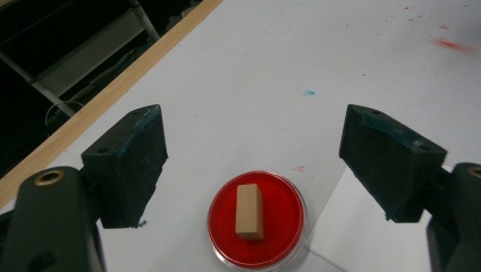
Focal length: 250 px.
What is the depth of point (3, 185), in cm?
35.1
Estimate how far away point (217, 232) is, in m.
0.191
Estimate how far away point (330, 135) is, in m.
0.231
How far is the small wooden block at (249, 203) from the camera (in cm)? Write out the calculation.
True size ≈ 3.8 cm
Edges: (249, 184), (249, 239)
Apparent size = 239 − 184 = 55 px
Depth = focal length × true size ÷ apparent size = 250 × 3.8 ÷ 55 = 17.3 cm
